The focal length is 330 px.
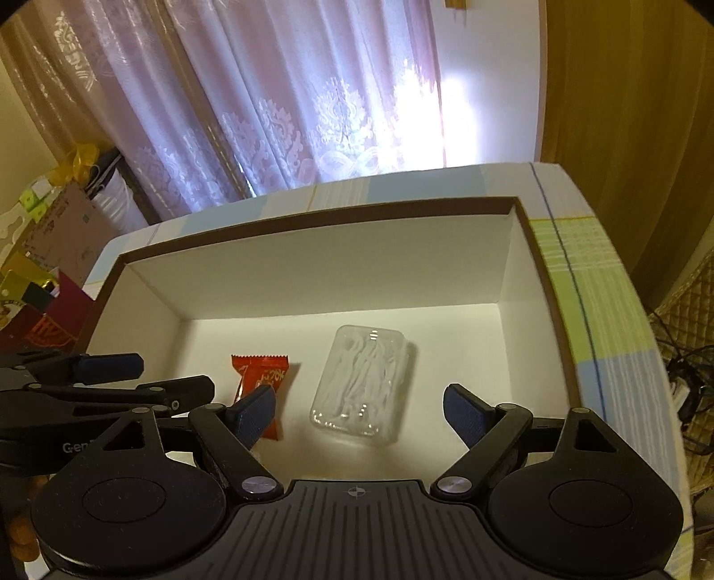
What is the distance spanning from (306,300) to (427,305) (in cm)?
11.4

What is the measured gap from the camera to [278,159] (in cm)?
130.0

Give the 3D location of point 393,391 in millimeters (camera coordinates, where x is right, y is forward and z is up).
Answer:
(31, 255, -64)

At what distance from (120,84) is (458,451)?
1.602 meters

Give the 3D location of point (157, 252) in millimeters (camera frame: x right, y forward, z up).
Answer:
(-185, 271, 54)

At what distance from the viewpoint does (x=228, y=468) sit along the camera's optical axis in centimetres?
6.2

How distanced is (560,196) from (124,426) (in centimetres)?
48.1

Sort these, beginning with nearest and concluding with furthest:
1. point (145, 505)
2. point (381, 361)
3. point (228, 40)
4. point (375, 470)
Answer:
point (145, 505) < point (375, 470) < point (381, 361) < point (228, 40)

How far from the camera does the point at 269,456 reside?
10.20 inches

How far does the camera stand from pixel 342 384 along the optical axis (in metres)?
0.266

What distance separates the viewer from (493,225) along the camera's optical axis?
0.222 metres

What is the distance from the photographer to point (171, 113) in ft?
3.337

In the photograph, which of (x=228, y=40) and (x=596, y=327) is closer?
(x=596, y=327)

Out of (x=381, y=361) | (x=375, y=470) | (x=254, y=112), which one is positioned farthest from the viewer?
(x=254, y=112)

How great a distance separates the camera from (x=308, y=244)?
25.2cm

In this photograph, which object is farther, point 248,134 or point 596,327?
point 248,134

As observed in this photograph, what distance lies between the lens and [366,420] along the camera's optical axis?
0.811ft

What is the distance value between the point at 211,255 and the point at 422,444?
0.771 feet

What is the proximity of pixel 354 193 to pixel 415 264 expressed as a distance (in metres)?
0.222

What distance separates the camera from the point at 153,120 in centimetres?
103.5

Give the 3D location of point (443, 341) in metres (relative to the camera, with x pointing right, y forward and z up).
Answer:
(0.080, 0.290, -0.028)

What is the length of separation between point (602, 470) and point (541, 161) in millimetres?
486

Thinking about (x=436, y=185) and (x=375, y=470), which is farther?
(x=436, y=185)
